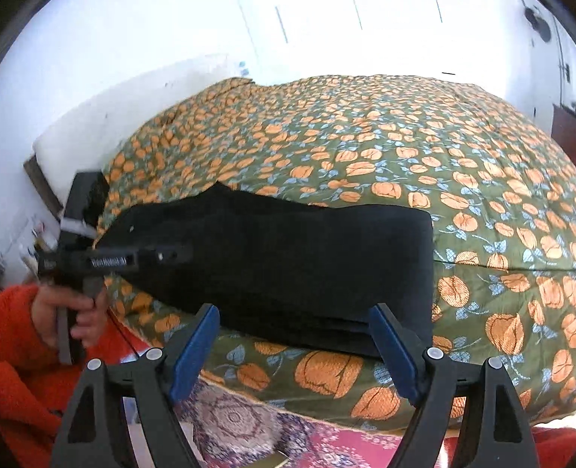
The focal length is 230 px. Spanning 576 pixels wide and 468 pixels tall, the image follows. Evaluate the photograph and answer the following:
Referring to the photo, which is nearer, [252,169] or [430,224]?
[430,224]

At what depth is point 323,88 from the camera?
3.493ft

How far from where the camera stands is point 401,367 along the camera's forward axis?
6.9 centimetres

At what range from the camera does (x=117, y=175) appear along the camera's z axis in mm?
625

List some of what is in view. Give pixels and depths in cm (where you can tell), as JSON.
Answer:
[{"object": "patterned red rug", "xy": [289, 445]}, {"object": "bed", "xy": [402, 145], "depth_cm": 39.2}]

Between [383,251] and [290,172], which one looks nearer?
[383,251]

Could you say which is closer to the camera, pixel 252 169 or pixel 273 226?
pixel 273 226

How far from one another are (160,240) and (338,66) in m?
2.08

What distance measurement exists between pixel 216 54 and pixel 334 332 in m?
1.74

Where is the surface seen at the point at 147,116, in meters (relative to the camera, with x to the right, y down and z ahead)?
(-0.694, -0.586, 0.875)

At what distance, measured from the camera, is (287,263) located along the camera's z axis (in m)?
0.23

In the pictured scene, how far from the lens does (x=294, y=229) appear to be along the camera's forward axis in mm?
264

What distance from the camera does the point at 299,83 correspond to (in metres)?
1.25

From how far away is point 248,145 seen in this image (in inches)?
23.27

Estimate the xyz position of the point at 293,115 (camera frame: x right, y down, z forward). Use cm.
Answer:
(1.4, -41.1, 72.3)

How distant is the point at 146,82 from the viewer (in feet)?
2.69

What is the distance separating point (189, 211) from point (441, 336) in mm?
396

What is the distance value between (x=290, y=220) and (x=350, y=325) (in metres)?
0.15
